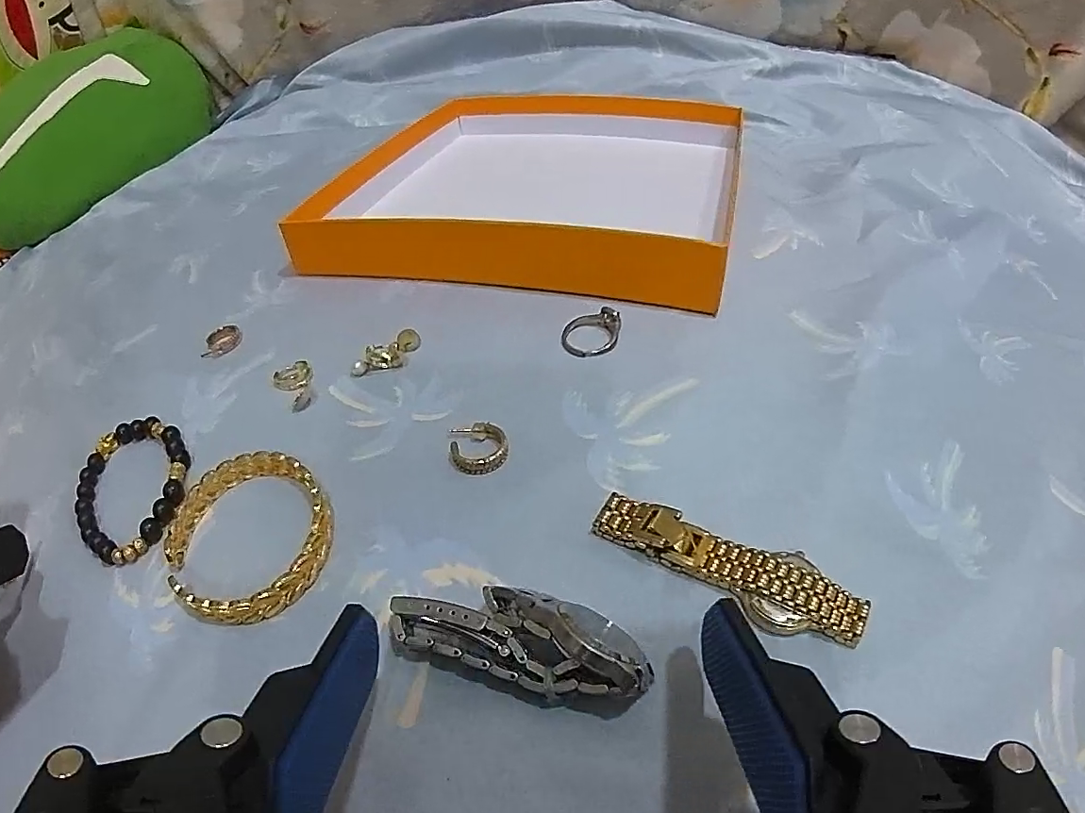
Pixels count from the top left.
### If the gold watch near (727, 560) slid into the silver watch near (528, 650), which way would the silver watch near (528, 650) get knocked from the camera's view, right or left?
left

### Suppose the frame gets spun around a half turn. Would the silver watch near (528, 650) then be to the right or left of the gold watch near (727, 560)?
right

